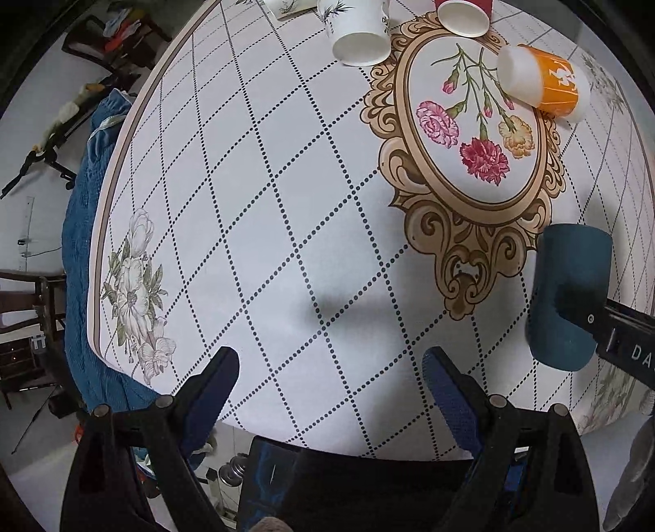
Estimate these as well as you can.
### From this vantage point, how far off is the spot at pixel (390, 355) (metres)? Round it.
It's about 0.19 metres away.

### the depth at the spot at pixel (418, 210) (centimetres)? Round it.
Approximately 18 centimetres.

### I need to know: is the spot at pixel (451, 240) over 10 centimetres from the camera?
yes

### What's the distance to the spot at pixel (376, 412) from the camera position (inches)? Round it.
About 8 inches from the camera.

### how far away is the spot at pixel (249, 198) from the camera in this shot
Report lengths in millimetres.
202 millimetres.

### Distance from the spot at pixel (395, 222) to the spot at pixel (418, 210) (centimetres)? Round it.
Somewhere around 2 centimetres.

